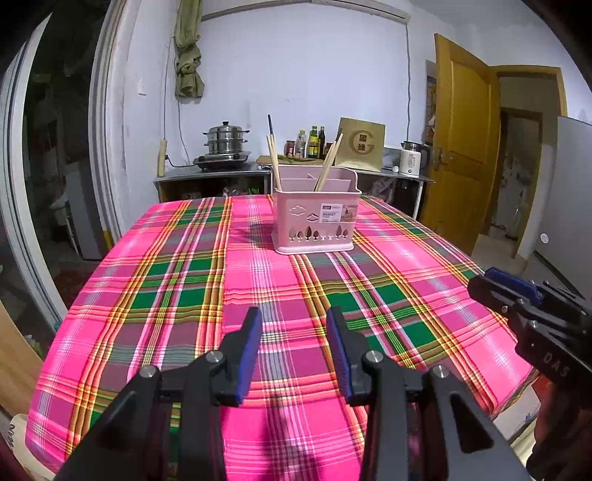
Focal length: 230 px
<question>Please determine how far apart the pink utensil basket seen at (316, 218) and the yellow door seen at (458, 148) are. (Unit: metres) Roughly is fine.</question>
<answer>1.68 metres</answer>
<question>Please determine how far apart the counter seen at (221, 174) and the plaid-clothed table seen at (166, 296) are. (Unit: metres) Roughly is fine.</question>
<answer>1.08 metres</answer>
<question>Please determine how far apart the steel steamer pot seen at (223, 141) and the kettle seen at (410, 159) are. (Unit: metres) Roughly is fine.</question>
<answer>1.20 metres</answer>
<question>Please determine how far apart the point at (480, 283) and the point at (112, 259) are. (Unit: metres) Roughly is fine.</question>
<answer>0.54 metres</answer>
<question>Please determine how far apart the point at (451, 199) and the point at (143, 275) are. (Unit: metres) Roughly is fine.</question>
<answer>1.95 metres</answer>
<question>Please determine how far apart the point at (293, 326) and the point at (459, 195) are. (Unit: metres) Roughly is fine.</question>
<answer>1.90 metres</answer>
